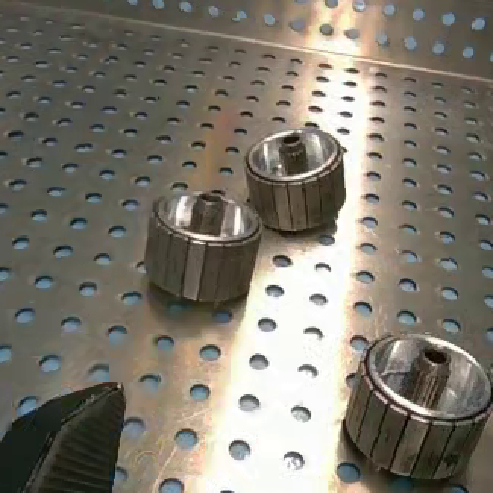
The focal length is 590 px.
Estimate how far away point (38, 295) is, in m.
0.193
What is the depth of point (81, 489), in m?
0.084
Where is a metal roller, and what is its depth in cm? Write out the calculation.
Location: (293, 166)
Opposite edges: (291, 131), (299, 229)
Size in pixels = √((299 − 291)² + (229 − 131)²) = 98 px
Physical size ≈ 3.6 cm
Distance from the camera = focal length × physical size ÷ size in pixels = 590 × 3.6 ÷ 98 = 21.7 cm
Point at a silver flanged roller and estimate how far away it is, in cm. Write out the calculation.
Location: (422, 401)
Opposite edges: (395, 473), (442, 340)
Size in pixels = √((442 − 395)² + (473 − 340)²) = 141 px
Physical size ≈ 3.7 cm
Distance from the camera = focal length × physical size ÷ size in pixels = 590 × 3.7 ÷ 141 = 15.5 cm
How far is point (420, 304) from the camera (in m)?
0.199
